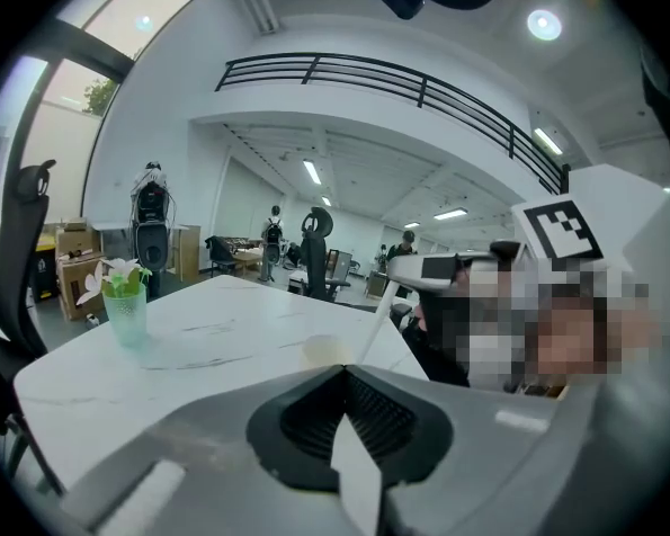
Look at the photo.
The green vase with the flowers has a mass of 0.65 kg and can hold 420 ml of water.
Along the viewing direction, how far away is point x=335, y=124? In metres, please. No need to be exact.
about 1.7 m
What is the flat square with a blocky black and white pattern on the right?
It is a printed visual marker that a camera can recognise.
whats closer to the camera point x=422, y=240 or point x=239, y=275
point x=239, y=275
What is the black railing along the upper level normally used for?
It is normally used to keep people from falling off the edge.
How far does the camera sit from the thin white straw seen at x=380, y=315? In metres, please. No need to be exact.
about 0.2 m
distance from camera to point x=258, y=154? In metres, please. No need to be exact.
about 3.5 m
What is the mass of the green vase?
The green vase has a mass of 0.65 kg.
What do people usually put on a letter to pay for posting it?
A postage stamp
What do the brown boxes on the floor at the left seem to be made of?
They seem to be made of cardboard.
